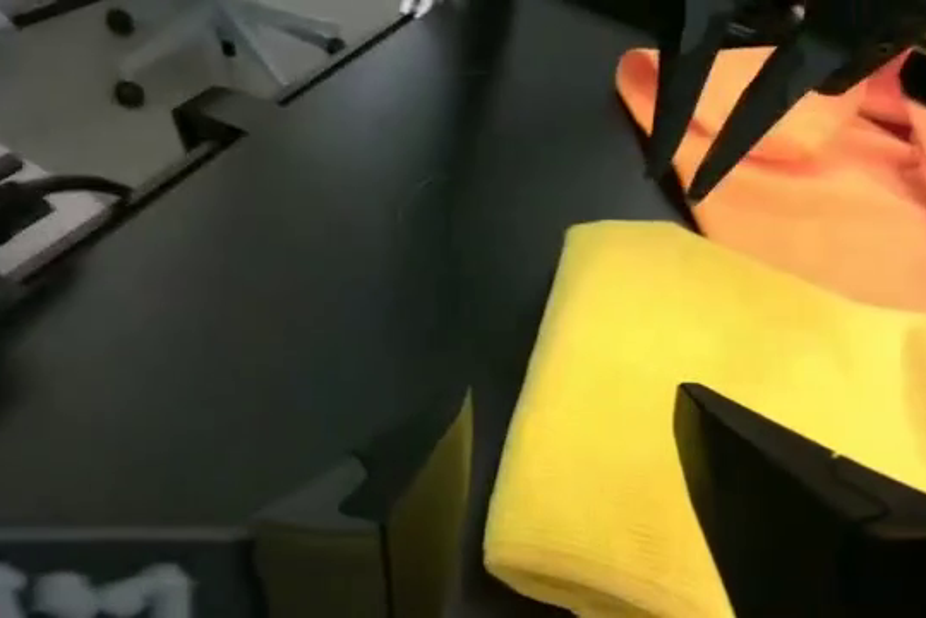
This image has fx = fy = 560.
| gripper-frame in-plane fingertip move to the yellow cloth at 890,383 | 125 millimetres to the right, 40 millimetres down |
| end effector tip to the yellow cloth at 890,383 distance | 156 millimetres |
